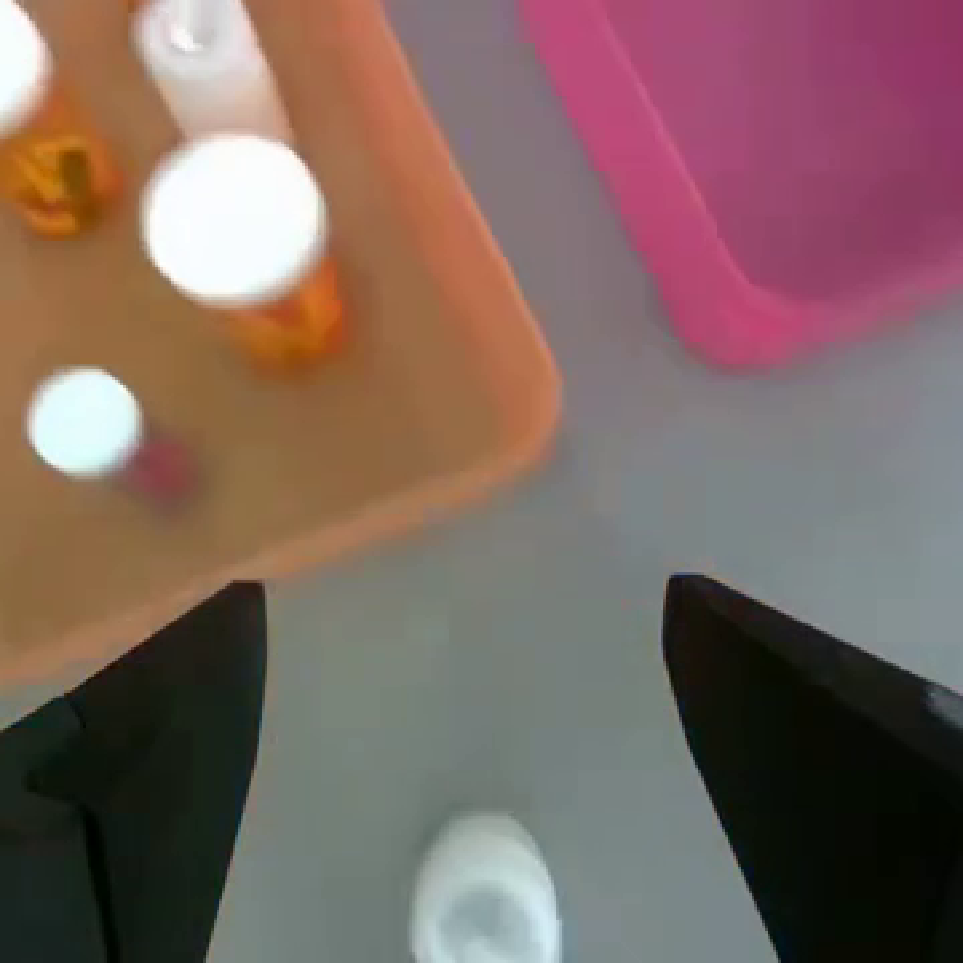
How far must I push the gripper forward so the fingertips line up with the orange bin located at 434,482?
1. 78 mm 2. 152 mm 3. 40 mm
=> 2
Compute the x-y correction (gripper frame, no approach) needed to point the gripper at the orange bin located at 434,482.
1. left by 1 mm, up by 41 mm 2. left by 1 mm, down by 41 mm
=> 2
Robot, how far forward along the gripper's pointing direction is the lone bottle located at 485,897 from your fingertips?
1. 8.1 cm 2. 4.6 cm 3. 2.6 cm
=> 2
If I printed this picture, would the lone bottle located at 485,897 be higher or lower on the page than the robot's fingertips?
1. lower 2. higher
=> 1
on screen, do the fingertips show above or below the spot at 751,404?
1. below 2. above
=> 1
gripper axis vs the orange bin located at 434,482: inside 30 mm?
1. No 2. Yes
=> 1
